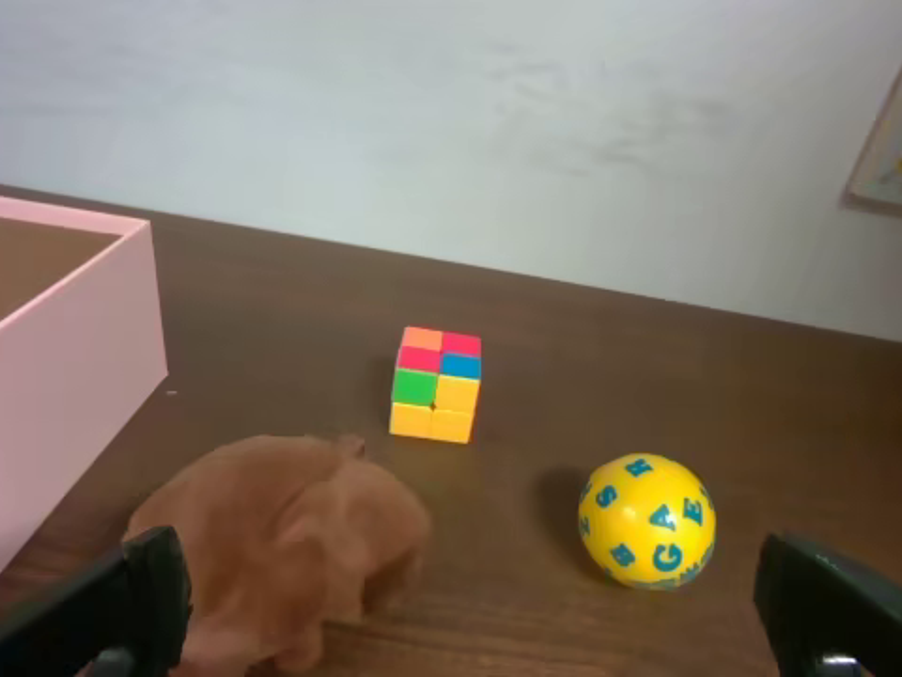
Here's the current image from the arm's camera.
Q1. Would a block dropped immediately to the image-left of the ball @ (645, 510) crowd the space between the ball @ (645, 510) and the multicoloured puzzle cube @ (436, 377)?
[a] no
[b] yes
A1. b

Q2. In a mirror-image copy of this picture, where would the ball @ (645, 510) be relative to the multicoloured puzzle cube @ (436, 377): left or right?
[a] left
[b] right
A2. a

